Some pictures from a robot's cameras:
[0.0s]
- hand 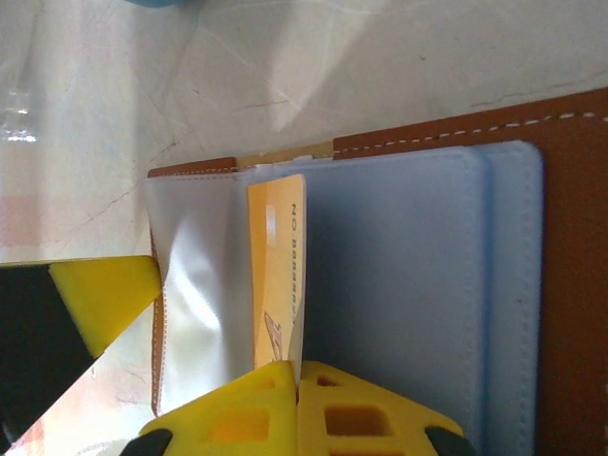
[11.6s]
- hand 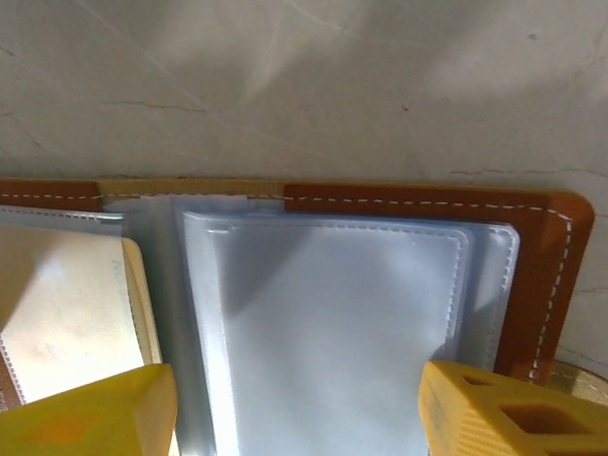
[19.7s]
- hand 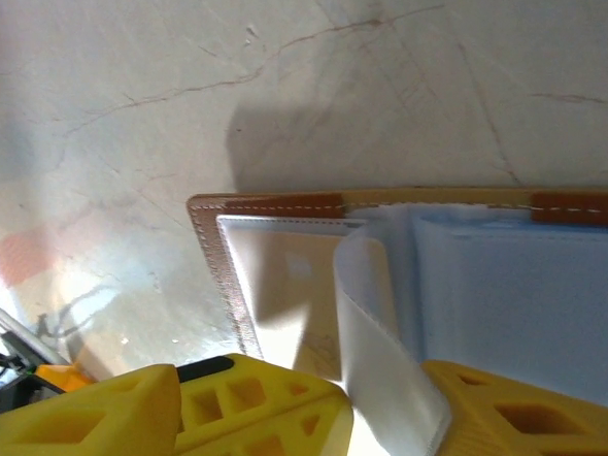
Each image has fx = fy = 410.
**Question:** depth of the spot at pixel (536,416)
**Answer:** Somewhere near 0.072 m.

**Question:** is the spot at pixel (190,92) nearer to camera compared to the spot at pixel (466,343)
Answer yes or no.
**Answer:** no

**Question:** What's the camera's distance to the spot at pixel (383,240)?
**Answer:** Close to 0.104 m.

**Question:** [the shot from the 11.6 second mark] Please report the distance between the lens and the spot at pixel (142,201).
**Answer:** 0.090 m, roughly.

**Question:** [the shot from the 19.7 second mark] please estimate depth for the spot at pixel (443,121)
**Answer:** That's 0.088 m.

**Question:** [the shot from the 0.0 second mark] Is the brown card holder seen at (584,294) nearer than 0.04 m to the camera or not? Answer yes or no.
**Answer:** no

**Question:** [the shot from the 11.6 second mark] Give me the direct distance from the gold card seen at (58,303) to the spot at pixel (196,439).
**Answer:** roughly 0.055 m

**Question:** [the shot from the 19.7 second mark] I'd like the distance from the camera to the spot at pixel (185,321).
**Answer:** Roughly 0.197 m from the viewpoint.

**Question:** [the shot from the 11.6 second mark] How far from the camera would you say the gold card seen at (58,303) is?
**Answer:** It's roughly 0.102 m from the lens.

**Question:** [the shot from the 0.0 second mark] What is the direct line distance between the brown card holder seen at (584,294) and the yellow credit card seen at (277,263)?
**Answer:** roughly 0.062 m

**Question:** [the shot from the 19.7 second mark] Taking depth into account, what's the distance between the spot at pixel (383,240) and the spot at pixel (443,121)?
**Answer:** About 0.032 m.

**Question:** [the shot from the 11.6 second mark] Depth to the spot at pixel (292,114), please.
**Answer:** About 0.082 m from the camera.

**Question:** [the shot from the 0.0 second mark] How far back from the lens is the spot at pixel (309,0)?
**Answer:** 0.108 m or so.

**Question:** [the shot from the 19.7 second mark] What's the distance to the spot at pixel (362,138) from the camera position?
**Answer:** Depth: 0.100 m.

